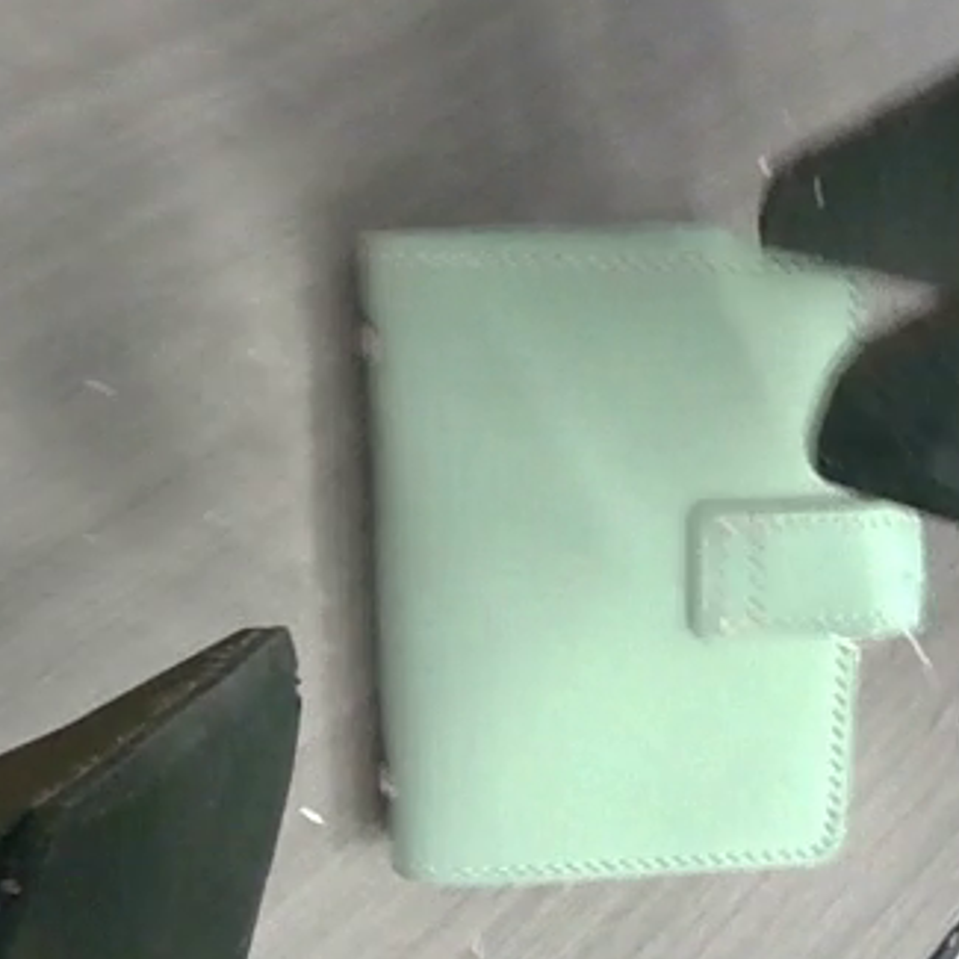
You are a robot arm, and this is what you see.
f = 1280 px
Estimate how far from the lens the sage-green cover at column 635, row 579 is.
Approx. 7.9 inches
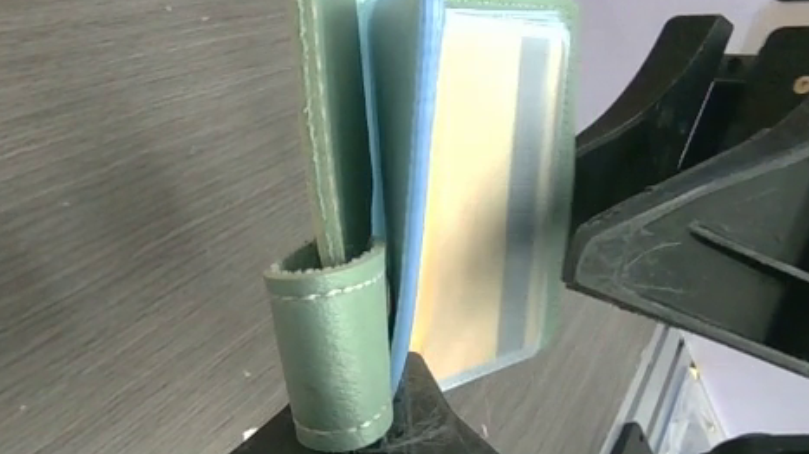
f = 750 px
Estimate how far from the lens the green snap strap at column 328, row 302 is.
Approx. 3.5 inches
